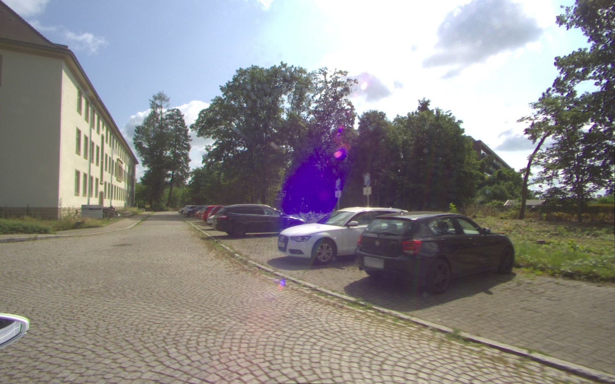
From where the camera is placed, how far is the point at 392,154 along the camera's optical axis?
5091 centimetres

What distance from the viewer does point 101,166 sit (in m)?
37.6

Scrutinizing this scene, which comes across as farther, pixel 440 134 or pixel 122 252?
pixel 440 134

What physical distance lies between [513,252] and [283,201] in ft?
207

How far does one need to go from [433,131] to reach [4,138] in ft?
148

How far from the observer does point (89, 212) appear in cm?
2381

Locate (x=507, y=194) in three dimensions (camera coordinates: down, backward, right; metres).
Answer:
(-0.68, -62.83, 39.80)

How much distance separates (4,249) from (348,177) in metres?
55.3

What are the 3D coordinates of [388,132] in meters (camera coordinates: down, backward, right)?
(-9.89, -49.32, 12.67)

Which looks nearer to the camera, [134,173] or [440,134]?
[440,134]

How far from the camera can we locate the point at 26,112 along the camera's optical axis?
22.4m

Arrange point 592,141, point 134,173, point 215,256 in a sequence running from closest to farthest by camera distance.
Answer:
1. point 215,256
2. point 592,141
3. point 134,173

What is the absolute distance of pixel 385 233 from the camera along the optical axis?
603 centimetres

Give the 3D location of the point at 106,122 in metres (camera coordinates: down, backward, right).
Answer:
(-9.28, -40.13, -25.65)

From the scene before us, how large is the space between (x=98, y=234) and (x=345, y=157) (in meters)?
46.5

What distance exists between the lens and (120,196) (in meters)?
55.2

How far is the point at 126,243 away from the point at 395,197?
4534 cm

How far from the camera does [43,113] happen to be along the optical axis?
22795 mm

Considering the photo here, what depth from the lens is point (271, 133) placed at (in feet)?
176

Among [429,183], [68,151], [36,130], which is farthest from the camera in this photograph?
[429,183]

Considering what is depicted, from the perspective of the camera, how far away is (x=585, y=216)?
29.3 meters

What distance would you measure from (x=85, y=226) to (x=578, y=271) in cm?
2426

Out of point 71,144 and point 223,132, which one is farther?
point 223,132
